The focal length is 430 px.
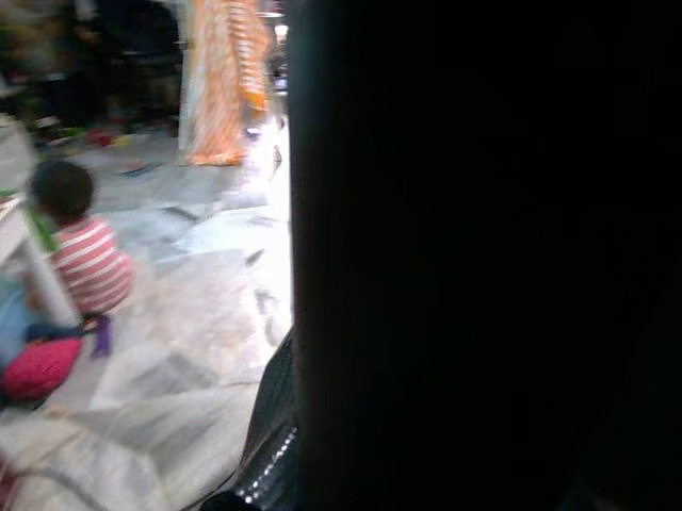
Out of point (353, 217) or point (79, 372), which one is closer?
point (353, 217)

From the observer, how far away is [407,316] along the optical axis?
0.056 m

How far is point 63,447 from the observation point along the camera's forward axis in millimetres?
928

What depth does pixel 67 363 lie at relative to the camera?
106.8cm

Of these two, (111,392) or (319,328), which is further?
(111,392)

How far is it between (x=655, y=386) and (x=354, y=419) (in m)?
0.054

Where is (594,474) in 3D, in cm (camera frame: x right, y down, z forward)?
(4.6, 4.1, 7.9)

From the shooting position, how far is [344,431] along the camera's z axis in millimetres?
62

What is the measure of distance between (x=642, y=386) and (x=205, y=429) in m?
1.020

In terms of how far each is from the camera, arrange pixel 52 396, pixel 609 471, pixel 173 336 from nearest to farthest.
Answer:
1. pixel 609 471
2. pixel 52 396
3. pixel 173 336

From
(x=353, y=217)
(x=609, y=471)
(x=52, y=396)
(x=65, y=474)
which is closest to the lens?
(x=353, y=217)

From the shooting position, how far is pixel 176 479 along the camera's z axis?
0.872 metres

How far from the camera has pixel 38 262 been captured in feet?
3.576

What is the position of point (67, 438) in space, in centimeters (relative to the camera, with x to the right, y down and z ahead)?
(-59.7, 40.9, 94.6)

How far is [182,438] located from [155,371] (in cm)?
21.8

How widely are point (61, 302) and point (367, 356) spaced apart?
1344mm

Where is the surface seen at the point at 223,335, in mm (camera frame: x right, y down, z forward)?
(-321, 232, 1182)

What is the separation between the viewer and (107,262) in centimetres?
121.7

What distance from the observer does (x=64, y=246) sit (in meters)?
1.137

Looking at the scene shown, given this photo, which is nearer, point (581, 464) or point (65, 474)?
point (581, 464)

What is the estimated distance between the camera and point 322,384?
2.41 inches

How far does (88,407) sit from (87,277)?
35.8cm

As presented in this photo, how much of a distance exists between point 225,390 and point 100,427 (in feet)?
0.904
